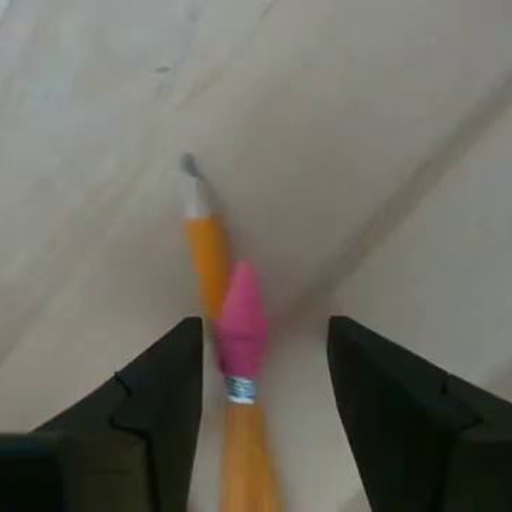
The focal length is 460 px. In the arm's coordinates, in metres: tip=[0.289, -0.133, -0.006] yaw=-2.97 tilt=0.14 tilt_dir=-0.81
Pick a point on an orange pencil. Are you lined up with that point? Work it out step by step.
Orange pencil: at (245, 425)
Going straight down, the gripper lands at: (268, 340)
Error right in the image: about -0.005 m
Error up in the image: about -0.022 m
Image right, in the arm's axes = (cos(yaw), sin(yaw)) = (cos(-2.97), sin(-2.97)) = (-0.985, -0.171)
Image up, in the arm's axes = (-sin(yaw), cos(yaw)) = (0.171, -0.985)
Move = error right * image right + error up * image up = -0.005 * (-0.985, -0.171) + (-0.022) * (0.171, -0.985) = (0.001, 0.023) m
Goal = tip + move = (0.289, -0.133) + (0.001, 0.023) = (0.290, -0.110) m
Length of the move = sqrt(0.001^2 + 0.023^2) = 0.023 m
Lined up (within 0.02 m)? 0.023 >= 0.02, so no
